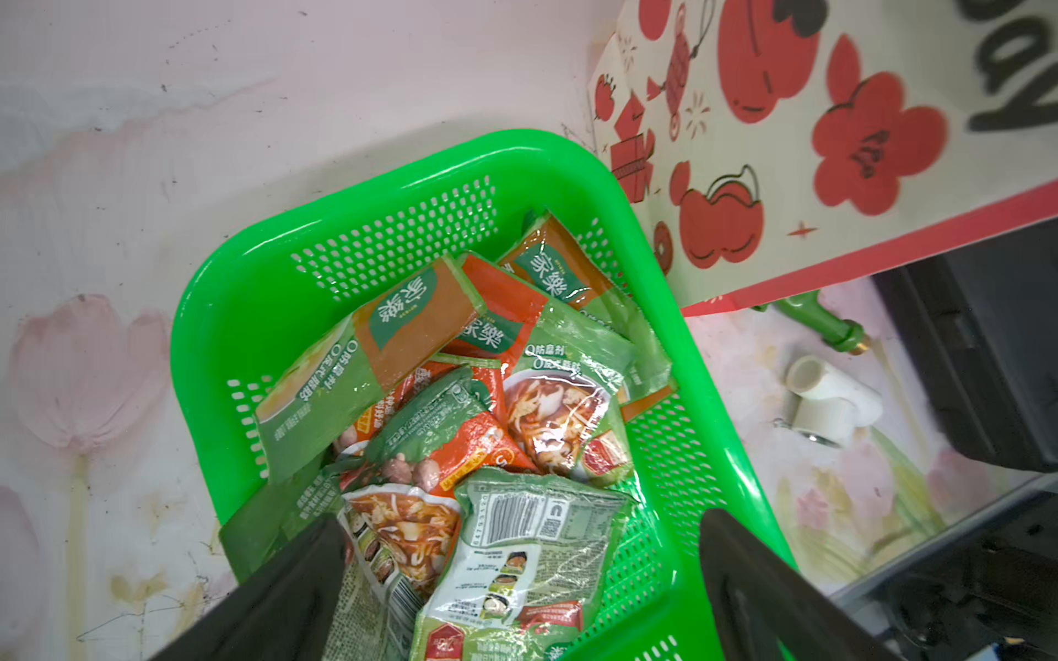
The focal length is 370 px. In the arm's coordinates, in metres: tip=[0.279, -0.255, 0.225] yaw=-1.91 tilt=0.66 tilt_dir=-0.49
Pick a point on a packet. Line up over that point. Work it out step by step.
Packet: pixel (512, 604)
Spot straight below the gripper: (498, 452)
Gap right in the image ≈ 0.011 m
Gap up in the image ≈ -0.094 m
Image right, in the arm's axes = (cos(yaw), sin(yaw)) = (cos(-1.91), sin(-1.91)) = (-0.333, -0.943)
Image up, in the arm's axes = (-sin(yaw), cos(yaw)) = (0.943, -0.333)
Move = gap right · image right + gap up · image up = 0.011 · (-0.333, -0.943) + (-0.094) · (0.943, -0.333) = (-0.092, 0.021) m
New position = tip + move = (0.279, -0.255) + (-0.092, 0.021) = (0.187, -0.234) m
Length of the move = √((-0.092)² + 0.021²) = 0.094 m
Already lined up (within 0.02 m)? 0.094 ≥ 0.02, so no
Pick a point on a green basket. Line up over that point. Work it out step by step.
Green basket: pixel (306, 265)
Spot straight below the gripper: (498, 452)
Gap right in the image ≈ -0.118 m
Gap up in the image ≈ 0.107 m
Image right, in the arm's axes = (cos(yaw), sin(yaw)) = (cos(-1.91), sin(-1.91)) = (-0.333, -0.943)
Image up, in the arm's axes = (-sin(yaw), cos(yaw)) = (0.943, -0.333)
Move = gap right · image right + gap up · image up = -0.118 · (-0.333, -0.943) + 0.107 · (0.943, -0.333) = (0.140, 0.076) m
New position = tip + move = (0.279, -0.255) + (0.140, 0.076) = (0.419, -0.179) m
Length of the move = √(0.140² + 0.076²) = 0.159 m
Already lined up (within 0.02 m)? 0.159 ≥ 0.02, so no
